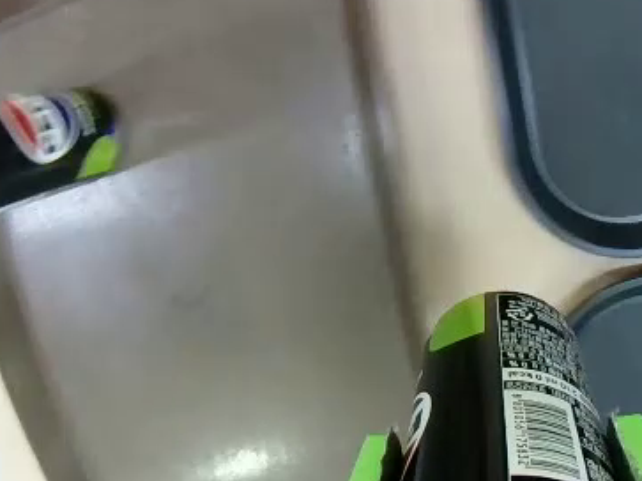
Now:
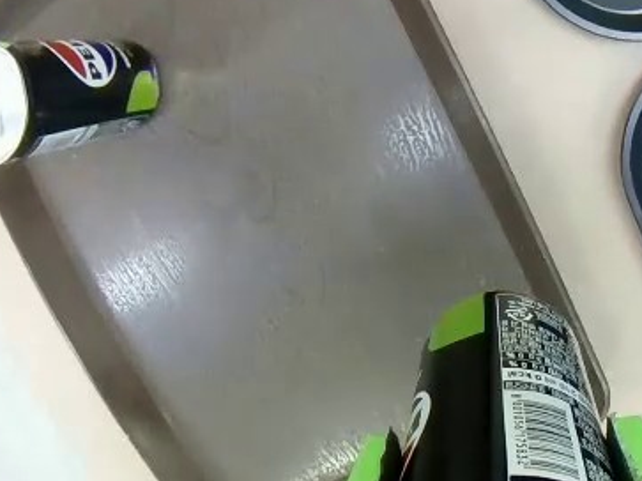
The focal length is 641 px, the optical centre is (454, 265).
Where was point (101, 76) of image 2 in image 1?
[54, 150]
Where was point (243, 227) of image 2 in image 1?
[173, 304]
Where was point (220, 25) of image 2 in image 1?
[192, 105]
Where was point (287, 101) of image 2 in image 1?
[240, 203]
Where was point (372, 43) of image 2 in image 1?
[336, 174]
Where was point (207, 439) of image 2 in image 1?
[104, 467]
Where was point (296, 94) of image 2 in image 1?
[250, 200]
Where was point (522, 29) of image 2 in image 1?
[489, 203]
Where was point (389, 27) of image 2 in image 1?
[357, 164]
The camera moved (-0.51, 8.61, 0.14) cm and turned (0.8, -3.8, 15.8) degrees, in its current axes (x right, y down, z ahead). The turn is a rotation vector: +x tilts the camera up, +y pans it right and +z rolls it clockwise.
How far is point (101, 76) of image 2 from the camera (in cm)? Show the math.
In image 1: (54, 150)
Lens distortion: too large to triangulate
Estimated depth ≈ 25.9 cm
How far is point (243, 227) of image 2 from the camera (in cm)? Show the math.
In image 1: (173, 304)
Lens distortion: too large to triangulate
Estimated depth ≈ 34.3 cm
